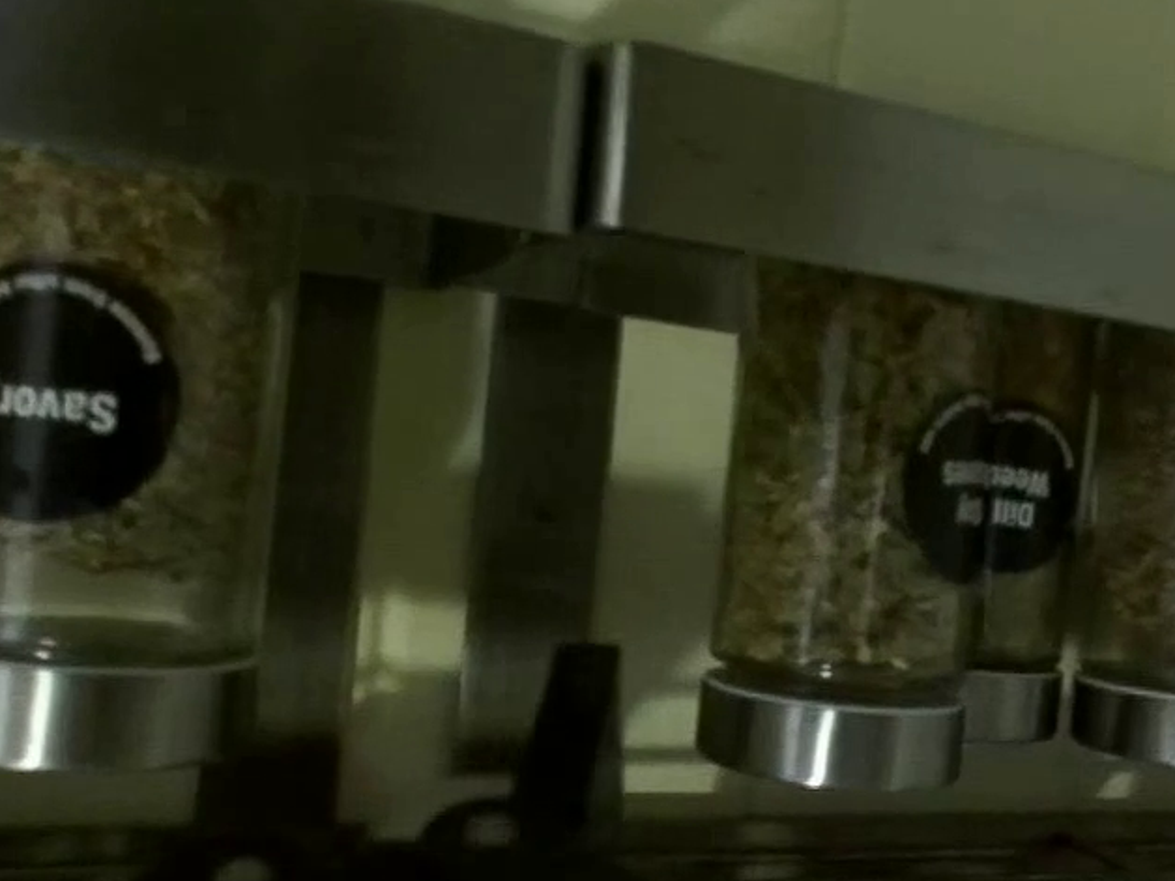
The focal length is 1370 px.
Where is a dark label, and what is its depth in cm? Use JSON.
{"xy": [62, 386], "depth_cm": 16.7}
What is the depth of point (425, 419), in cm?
26.0
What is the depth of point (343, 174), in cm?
16.8
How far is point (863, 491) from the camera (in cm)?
21.5
